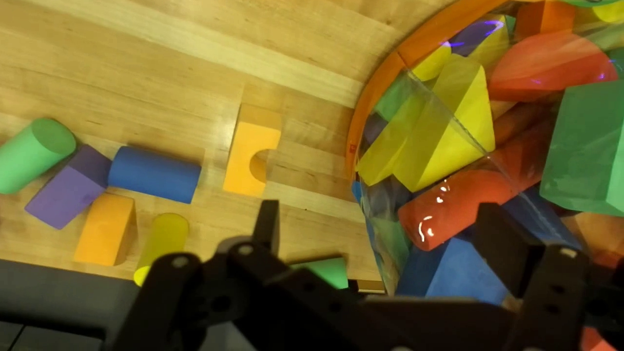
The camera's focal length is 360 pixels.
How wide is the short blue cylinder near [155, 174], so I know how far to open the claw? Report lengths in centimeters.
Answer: 3.9
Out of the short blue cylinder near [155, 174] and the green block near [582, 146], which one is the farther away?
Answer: short blue cylinder
